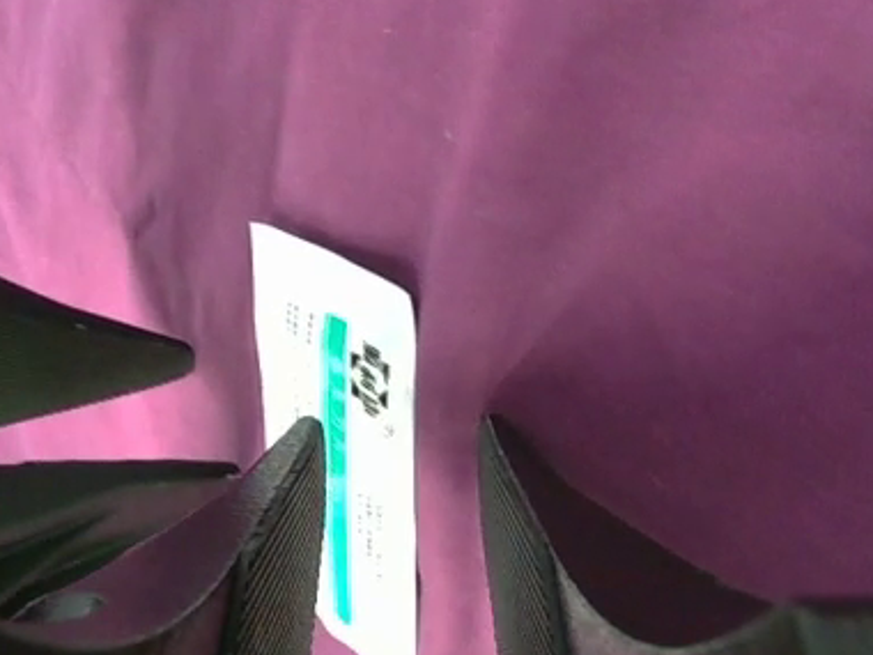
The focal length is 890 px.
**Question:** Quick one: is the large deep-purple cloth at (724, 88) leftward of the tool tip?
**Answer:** nope

